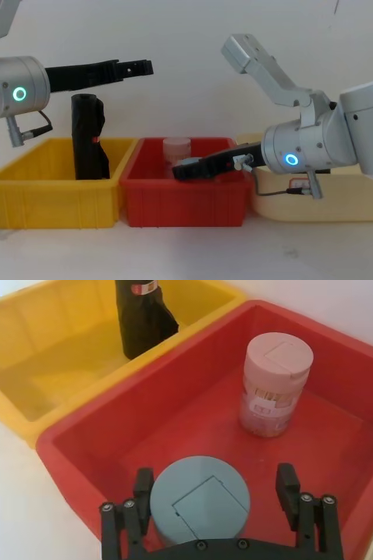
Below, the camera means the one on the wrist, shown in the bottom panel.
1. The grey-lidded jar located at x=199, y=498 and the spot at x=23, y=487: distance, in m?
around 0.167 m
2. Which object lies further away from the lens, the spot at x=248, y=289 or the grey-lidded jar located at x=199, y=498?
the spot at x=248, y=289
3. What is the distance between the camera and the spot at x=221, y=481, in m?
around 0.162 m
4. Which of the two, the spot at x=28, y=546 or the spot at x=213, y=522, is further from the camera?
the spot at x=28, y=546
